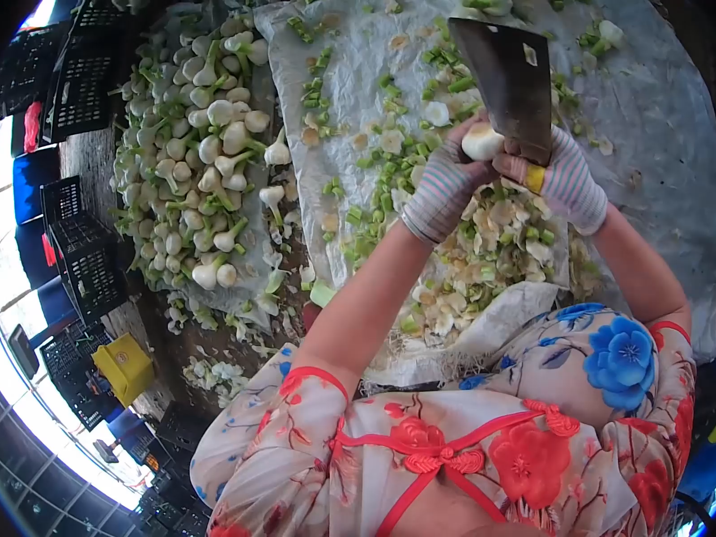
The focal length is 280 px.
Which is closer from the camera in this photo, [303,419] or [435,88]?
[303,419]

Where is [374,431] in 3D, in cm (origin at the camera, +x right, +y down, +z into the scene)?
(1.2, 12.8, 19.0)

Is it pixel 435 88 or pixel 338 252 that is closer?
pixel 435 88

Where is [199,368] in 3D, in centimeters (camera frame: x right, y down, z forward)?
(-63.6, 39.1, 91.1)

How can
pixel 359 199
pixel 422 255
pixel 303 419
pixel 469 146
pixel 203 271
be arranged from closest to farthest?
1. pixel 303 419
2. pixel 469 146
3. pixel 422 255
4. pixel 359 199
5. pixel 203 271

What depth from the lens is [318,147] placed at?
46.9cm

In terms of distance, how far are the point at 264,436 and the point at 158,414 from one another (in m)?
2.099

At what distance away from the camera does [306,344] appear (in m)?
0.283

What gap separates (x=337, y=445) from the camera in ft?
0.618

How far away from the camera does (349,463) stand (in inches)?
6.77

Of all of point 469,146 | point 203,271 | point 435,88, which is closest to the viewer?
point 469,146

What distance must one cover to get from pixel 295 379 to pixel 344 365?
0.057 meters

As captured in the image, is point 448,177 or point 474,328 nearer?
point 448,177

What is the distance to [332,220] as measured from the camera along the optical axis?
1.699ft

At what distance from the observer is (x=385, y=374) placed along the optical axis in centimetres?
46.2

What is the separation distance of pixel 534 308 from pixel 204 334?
0.980 m

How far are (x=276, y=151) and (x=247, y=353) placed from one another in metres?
0.632

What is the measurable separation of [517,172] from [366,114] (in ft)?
1.046

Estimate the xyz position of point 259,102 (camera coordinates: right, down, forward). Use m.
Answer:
(-0.207, -0.346, 0.469)

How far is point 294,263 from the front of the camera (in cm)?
59.2

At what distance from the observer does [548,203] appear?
189mm

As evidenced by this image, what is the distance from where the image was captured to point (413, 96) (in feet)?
1.264

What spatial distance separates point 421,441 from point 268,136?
22.48 inches
